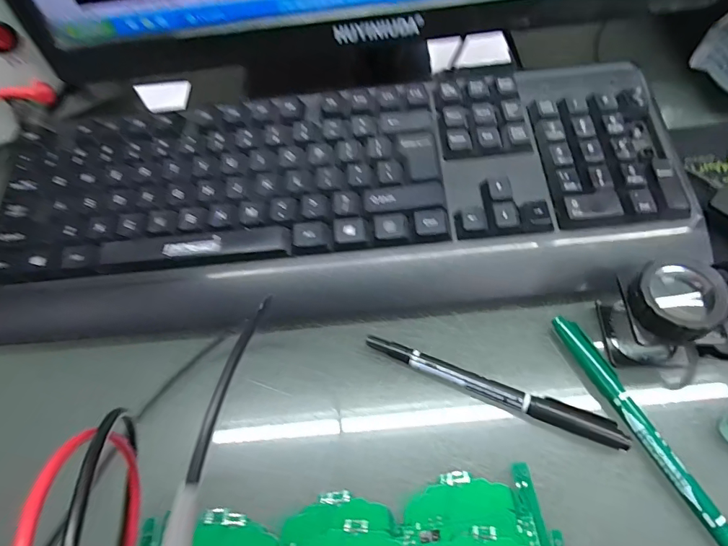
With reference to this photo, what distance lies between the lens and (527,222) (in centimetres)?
25.6

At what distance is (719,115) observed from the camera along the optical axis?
33.4cm

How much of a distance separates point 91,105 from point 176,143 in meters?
0.129

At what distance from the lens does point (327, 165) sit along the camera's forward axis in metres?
0.282

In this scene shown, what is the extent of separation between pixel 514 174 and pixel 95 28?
0.913ft

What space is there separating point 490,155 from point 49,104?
336mm

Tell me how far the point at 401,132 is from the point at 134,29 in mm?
181

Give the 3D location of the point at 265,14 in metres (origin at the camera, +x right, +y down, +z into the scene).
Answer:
(-0.061, -0.162, 0.279)

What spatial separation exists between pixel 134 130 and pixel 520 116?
25.8 cm

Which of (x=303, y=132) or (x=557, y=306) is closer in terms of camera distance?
(x=557, y=306)

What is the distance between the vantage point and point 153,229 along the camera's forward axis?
0.275 meters

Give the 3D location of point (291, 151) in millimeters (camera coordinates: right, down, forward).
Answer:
(-46, -79, 288)

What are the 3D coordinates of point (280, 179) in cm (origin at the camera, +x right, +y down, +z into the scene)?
(-5.2, -5.9, 28.1)

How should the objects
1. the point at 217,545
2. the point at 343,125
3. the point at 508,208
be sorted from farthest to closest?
1. the point at 343,125
2. the point at 508,208
3. the point at 217,545

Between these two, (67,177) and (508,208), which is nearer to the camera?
(508,208)

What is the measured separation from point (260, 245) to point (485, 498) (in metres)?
0.182

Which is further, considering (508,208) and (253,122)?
(253,122)

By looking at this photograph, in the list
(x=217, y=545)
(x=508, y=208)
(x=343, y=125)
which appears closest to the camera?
(x=217, y=545)

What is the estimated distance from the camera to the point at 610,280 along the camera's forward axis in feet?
0.838

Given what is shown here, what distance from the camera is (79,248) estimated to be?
10.90 inches

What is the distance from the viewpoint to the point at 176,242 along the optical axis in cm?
26.9

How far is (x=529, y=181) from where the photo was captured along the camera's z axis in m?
0.266

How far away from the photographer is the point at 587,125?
0.278 metres
